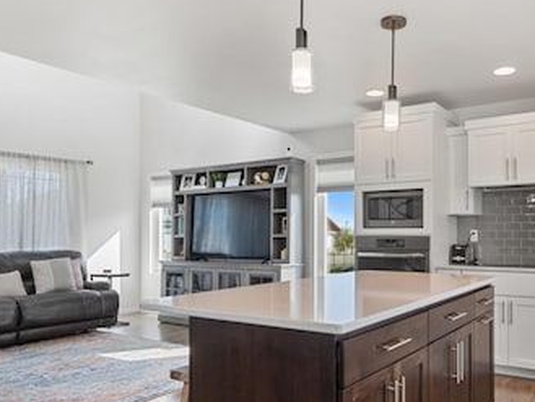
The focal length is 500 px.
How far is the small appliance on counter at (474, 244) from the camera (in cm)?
465.6
